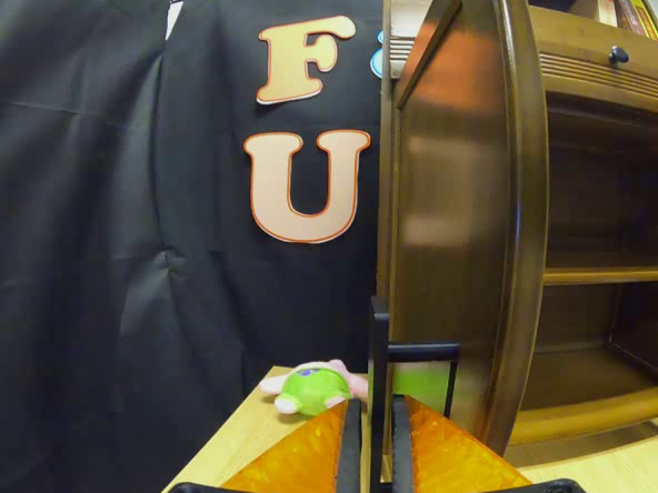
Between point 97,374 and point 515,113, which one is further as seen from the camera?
point 97,374

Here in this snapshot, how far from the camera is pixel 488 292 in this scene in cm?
13.7

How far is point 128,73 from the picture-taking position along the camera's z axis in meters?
0.750

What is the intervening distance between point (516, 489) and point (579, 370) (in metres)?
0.751

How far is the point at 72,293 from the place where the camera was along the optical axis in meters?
0.629

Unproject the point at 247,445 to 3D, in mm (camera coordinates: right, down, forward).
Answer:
(-158, 404, 535)

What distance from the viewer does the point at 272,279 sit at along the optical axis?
0.981m

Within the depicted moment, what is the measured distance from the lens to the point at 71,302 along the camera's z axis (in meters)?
0.625

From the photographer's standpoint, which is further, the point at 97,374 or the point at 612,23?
the point at 97,374

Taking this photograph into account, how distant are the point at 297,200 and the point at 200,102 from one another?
17.75 inches

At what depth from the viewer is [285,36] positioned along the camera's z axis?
0.869 m

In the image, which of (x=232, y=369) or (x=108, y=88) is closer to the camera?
(x=108, y=88)

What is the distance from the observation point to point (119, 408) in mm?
700

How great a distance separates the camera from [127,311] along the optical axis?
781 millimetres

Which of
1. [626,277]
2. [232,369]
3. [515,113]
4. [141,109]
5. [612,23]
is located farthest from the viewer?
[232,369]

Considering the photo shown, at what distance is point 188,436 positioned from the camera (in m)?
0.885

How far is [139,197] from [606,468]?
3.941 ft

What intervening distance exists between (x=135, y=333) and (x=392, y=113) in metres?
0.828

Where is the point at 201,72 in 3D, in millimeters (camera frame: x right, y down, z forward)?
(-406, -592, 918)

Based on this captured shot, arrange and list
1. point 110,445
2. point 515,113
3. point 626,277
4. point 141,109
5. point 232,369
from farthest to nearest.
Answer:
1. point 232,369
2. point 141,109
3. point 110,445
4. point 626,277
5. point 515,113

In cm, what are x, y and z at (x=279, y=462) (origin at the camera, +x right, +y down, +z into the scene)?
(-1.7, 7.2, 8.7)

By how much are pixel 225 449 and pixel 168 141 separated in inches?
33.93

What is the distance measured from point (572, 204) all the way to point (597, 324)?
0.349 meters
